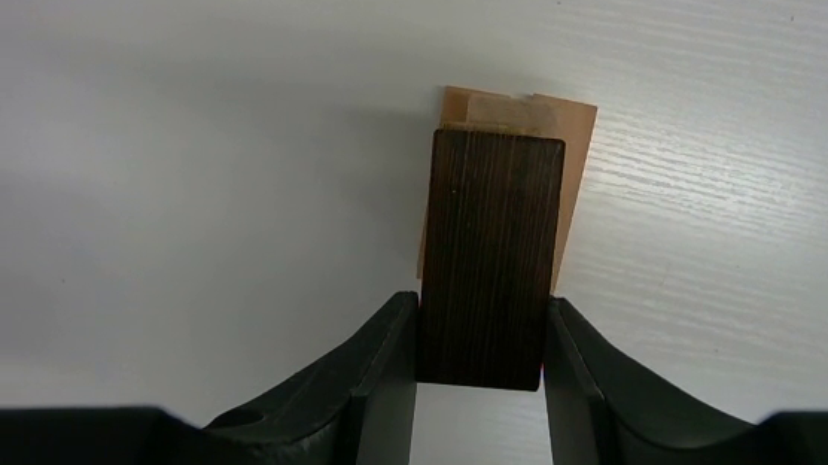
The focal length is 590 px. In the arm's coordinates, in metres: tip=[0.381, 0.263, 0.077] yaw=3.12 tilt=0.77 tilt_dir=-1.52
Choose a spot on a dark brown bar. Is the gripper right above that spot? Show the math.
Dark brown bar: pixel (495, 182)
Going straight down, the gripper lands at: (476, 311)
Offset right in the picture ~ 0.005 m
Offset up in the picture ~ 0.032 m
Picture right, in the arm's axes = (cos(yaw), sin(yaw)) = (cos(3.12), sin(3.12)) = (-1.000, 0.022)
Picture up, in the arm's axes = (-sin(yaw), cos(yaw)) = (-0.022, -1.000)
Move = offset right * picture right + offset up * picture up = 0.005 * (-1.000, 0.022) + 0.032 * (-0.022, -1.000) = (-0.006, -0.032) m
Goal = tip + move = (0.381, 0.263) + (-0.006, -0.032) = (0.375, 0.231) m
Length of the move = sqrt((-0.006)**2 + (-0.032)**2) = 0.033 m
Lined up (within 0.02 m)? 0.033 >= 0.02, so no
